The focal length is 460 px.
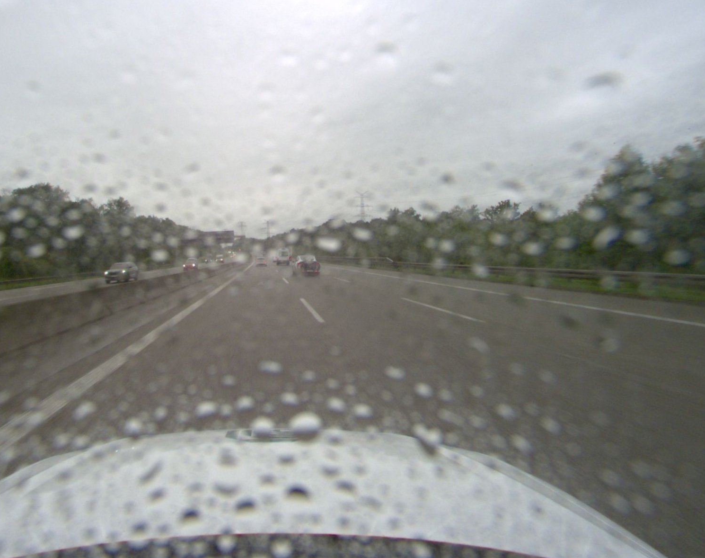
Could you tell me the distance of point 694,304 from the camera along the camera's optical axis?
14.6 metres

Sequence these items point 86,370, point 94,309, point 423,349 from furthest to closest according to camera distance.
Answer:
point 94,309, point 423,349, point 86,370

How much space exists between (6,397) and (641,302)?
15636 mm

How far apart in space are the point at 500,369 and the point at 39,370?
20.5 feet

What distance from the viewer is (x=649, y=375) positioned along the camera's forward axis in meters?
6.44

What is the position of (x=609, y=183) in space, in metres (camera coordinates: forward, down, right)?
(25.54, -4.74, 12.09)

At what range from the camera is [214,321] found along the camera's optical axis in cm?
1055

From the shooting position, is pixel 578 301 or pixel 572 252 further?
pixel 572 252

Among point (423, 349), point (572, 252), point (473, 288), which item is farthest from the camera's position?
point (572, 252)

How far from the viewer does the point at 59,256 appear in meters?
55.3

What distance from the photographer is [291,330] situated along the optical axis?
9444mm

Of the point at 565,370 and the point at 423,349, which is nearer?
the point at 565,370

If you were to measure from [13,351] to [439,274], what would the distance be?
1133 inches

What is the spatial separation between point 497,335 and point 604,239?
19372 mm

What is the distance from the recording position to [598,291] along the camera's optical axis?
1867 centimetres

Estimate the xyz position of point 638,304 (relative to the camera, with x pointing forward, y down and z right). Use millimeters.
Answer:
(14541, 621, 7489)

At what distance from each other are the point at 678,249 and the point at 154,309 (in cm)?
2033

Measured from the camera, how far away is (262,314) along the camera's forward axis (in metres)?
11.9

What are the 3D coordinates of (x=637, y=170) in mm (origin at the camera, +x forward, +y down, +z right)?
(25241, -5225, 13148)

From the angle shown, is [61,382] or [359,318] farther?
[359,318]

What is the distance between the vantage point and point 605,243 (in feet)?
85.5

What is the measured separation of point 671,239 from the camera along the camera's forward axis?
71.1 ft

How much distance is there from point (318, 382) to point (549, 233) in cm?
3244
